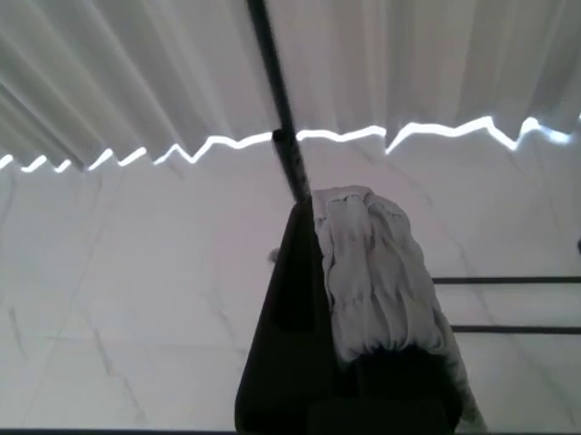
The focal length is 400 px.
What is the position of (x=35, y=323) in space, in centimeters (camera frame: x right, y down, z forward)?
(-89.6, 37.4, 137.0)

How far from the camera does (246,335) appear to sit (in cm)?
118.6

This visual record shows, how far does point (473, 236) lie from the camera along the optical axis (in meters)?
1.222

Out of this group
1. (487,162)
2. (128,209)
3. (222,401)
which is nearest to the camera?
(222,401)

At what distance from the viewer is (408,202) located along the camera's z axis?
4.314ft

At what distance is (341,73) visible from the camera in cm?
127.2

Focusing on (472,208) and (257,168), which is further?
(257,168)

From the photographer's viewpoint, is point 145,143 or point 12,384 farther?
point 145,143

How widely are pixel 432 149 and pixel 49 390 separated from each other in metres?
1.512

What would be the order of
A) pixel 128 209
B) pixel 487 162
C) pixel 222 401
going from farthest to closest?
pixel 128 209
pixel 487 162
pixel 222 401

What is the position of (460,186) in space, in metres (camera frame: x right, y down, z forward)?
(0.572, -0.103, 1.316)

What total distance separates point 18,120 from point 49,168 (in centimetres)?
27.5

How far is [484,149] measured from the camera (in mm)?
1368

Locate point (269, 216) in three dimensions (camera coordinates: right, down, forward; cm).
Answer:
(-7.3, -0.1, 140.9)

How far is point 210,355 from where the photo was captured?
119.6 cm

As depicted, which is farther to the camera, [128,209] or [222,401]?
[128,209]

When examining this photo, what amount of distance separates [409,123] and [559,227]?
588 millimetres

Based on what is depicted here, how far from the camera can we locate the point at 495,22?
1.072 m

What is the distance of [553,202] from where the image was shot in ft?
4.016

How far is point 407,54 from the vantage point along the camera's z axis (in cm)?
119.3

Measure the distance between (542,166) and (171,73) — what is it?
128.6 cm

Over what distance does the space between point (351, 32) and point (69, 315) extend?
1315mm

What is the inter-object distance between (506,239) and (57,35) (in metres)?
1.518
